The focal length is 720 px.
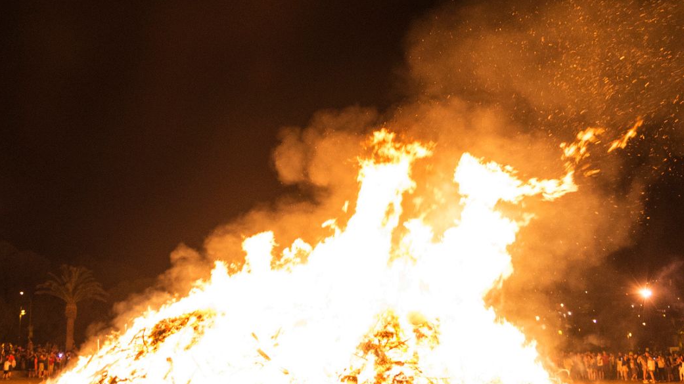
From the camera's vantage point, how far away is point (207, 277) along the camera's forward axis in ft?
91.4

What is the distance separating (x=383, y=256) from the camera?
24675mm

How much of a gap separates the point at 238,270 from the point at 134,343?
4758mm

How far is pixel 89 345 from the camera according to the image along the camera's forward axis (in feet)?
112

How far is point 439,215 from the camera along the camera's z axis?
24.6 meters

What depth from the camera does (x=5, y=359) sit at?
106 feet

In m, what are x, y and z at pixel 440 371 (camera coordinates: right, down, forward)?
(2.64, 4.92, 20.62)

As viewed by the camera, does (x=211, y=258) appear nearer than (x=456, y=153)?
No

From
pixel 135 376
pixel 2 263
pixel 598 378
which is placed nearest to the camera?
pixel 135 376

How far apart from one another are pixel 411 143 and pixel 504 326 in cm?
666

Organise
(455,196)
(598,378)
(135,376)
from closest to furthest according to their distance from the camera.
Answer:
(135,376), (455,196), (598,378)

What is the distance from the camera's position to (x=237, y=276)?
82.1 feet

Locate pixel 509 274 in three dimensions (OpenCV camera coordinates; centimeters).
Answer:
(558, 275, 2547)

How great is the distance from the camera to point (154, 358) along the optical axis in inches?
807

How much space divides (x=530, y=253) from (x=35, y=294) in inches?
1648

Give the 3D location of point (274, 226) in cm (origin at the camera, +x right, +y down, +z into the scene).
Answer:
(-269, 136, 2843)

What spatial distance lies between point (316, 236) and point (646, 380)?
2042 centimetres

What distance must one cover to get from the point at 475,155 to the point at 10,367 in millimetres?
23226

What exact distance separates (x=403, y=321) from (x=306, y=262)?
4.38 m

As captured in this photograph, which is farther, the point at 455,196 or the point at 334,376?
the point at 455,196

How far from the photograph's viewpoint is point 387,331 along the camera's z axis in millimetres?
21635

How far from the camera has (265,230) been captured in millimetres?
28051

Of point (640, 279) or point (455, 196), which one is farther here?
point (640, 279)
